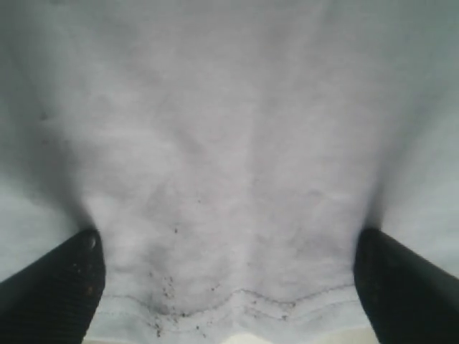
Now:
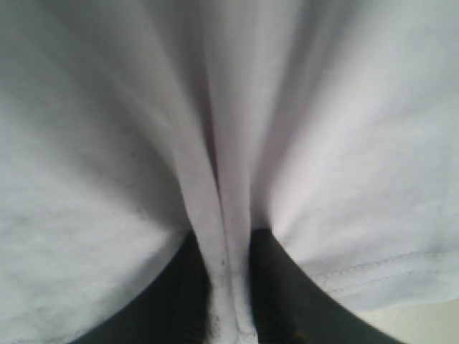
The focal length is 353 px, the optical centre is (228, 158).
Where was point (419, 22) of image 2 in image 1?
out of view
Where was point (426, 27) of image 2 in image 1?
out of view
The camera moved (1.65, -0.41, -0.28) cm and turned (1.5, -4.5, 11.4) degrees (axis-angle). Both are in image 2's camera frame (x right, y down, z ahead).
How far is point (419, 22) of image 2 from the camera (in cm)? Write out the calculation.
Same point in image 1: out of view, so can't triangulate
Depth by eye ≈ 9.6 cm
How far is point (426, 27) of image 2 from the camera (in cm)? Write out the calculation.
Same point in image 1: out of view, so can't triangulate
Depth by eye ≈ 9.7 cm
